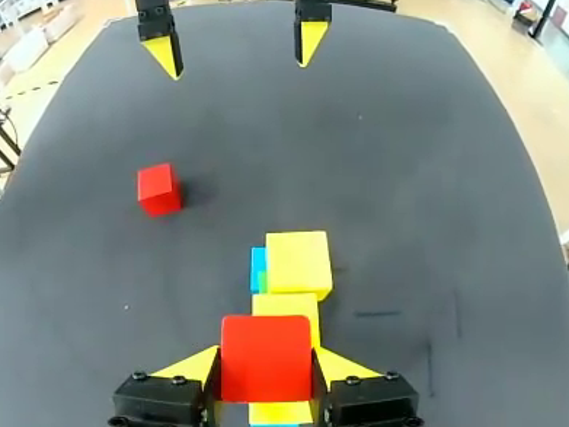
(1) How wide is the yellow cube at x=299, y=255, so I know how far to open the claw? (in mm) Answer in a sentence.
Solution: From the image, the width of the yellow cube at x=299, y=255 is estimated at 29 millimetres.
(2) Depth estimate for the red cube at x=159, y=190, please. (in mm) Answer in a sentence.
Solution: As far as I can tell, the red cube at x=159, y=190 is 231 millimetres from the camera.
